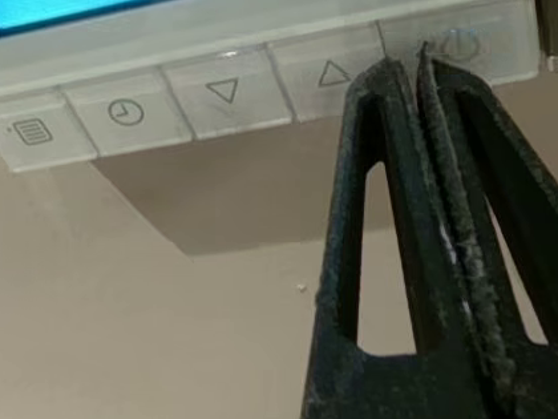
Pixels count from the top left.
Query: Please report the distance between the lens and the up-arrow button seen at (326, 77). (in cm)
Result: ~12.1cm.
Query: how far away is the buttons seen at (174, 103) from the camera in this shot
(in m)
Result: ~0.126m.
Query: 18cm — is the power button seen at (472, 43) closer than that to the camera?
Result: Yes.
